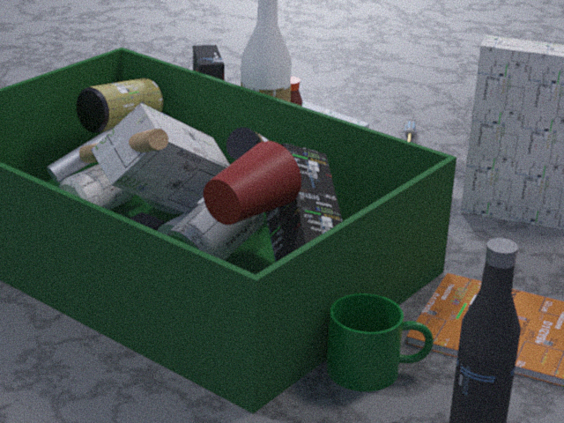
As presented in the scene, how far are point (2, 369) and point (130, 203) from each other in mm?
425

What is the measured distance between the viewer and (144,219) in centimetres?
151.9

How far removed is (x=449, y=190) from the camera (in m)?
1.443

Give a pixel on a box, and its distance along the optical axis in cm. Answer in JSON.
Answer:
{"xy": [163, 167], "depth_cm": 139.5}

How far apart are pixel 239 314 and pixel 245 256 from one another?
0.344 meters

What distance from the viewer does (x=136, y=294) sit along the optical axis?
4.207 feet

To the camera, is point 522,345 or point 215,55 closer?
point 522,345

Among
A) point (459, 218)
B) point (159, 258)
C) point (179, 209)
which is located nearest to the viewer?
point (159, 258)

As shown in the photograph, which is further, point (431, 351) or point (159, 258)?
point (431, 351)

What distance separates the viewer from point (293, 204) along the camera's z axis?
54.72 inches

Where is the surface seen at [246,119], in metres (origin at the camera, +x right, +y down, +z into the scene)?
(-0.052, -0.133, 1.626)

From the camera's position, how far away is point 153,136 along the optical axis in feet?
4.265

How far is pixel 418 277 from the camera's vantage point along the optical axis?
144.9cm

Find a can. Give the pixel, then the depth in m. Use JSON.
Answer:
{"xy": [115, 103], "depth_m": 1.602}

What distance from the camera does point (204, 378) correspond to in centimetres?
125.7

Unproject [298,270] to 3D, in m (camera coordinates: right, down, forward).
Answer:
(0.017, 0.064, 1.206)

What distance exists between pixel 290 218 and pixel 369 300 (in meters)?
0.157

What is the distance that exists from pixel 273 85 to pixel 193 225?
0.353 meters

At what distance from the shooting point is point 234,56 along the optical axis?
222.0 cm
